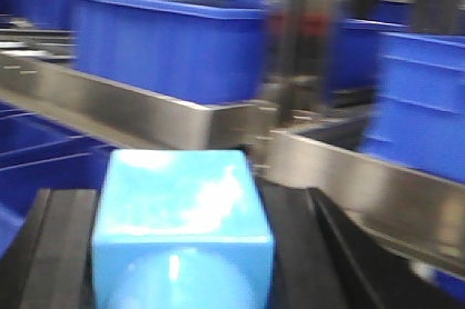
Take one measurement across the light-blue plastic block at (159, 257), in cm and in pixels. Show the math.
Real span: about 3.1 cm
Opposite edges: (91, 257), (274, 257)
Span in the image = 274 - 91 = 183 px
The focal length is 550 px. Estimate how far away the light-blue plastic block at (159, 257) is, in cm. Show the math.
Depth = focal length * real span / span in the image = 550 * 3.1 / 183 = 9.3 cm
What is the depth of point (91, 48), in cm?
103.0
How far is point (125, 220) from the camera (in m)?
0.10
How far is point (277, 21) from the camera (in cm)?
77.2
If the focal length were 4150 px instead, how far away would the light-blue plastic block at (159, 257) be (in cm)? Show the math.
Depth = focal length * real span / span in the image = 4150 * 3.1 / 183 = 70.3 cm
